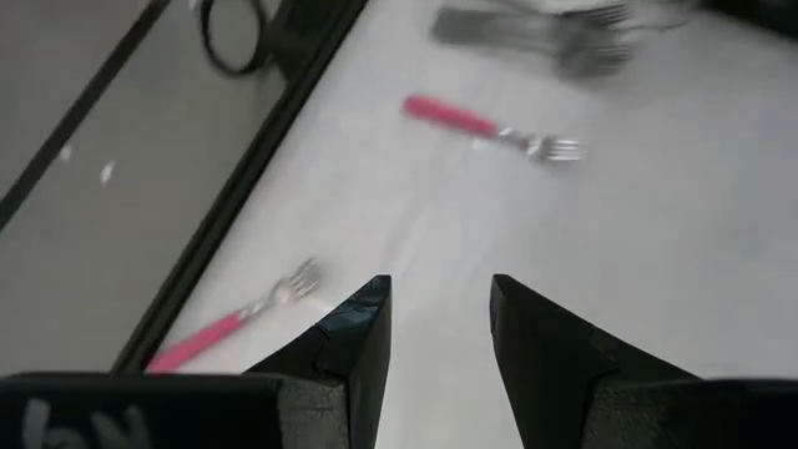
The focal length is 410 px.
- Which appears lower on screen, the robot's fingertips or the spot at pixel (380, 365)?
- The spot at pixel (380, 365) is lower in the camera image.
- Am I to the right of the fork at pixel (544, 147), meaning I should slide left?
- No
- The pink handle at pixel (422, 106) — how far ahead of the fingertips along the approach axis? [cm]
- About 33.9 centimetres.
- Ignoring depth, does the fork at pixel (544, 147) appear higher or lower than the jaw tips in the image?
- In the image, the fork at pixel (544, 147) appears higher than the jaw tips.
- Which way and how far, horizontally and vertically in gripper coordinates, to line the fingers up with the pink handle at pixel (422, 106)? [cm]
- It's 0.9 centimetres to the right and 3.1 centimetres up in the gripper's frame.
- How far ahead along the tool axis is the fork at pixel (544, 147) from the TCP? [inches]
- About 12.4 inches along the axis.
